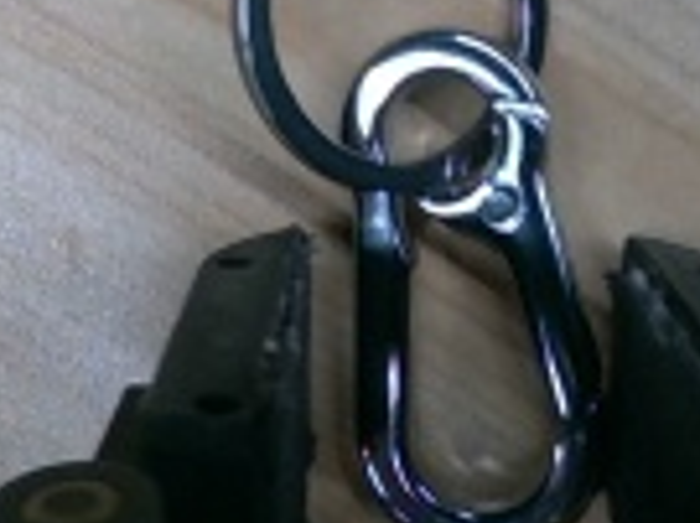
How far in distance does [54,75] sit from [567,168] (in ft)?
0.159

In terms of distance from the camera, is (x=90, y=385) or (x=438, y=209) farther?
(x=90, y=385)

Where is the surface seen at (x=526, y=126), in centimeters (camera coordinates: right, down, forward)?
(1.5, -1.1, 9.4)

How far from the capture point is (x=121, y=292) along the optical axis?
110mm

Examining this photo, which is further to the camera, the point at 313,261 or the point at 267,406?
the point at 313,261

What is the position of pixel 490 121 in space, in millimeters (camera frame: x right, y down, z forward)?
(12, -11, 93)

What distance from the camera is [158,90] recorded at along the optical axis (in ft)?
0.351

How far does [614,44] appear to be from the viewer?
0.105 m

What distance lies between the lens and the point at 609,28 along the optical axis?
4.13 inches

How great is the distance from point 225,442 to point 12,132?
0.051 metres

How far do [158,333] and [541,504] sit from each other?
0.040 m

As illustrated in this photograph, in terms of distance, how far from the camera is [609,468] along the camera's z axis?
9.5 cm

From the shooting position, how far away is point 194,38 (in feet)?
0.348

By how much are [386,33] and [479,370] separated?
0.032 meters

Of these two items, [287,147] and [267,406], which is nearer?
[267,406]

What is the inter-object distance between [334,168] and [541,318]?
0.069 feet

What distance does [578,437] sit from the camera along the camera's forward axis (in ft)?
0.318

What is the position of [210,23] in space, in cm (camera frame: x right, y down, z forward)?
(-1.3, -2.2, 10.6)

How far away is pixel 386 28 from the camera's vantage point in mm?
104

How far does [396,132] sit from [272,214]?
1.9cm

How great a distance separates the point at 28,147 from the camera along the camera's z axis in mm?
108
